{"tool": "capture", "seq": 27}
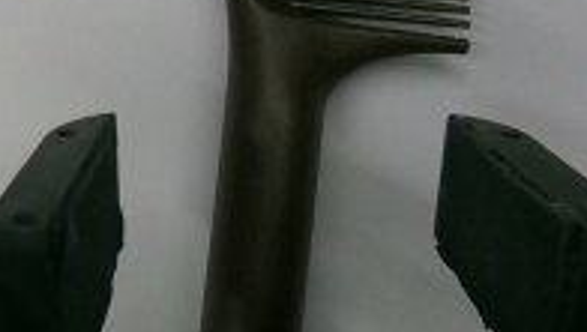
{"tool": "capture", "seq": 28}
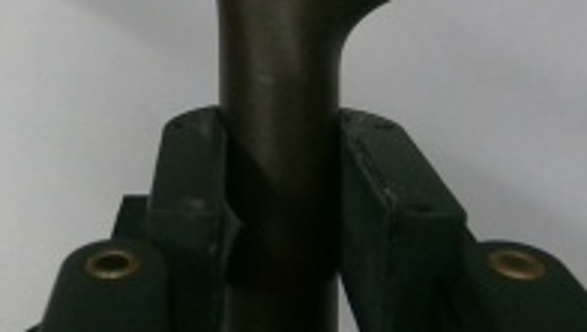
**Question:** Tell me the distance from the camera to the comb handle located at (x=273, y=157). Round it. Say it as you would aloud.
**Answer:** eight centimetres

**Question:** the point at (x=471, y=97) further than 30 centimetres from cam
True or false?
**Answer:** false

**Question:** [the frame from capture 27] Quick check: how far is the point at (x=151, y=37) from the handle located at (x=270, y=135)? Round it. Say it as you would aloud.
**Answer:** three centimetres

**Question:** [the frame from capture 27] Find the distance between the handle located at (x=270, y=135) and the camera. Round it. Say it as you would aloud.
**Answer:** twelve centimetres

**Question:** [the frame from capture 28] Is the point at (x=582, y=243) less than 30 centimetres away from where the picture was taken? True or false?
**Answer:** true

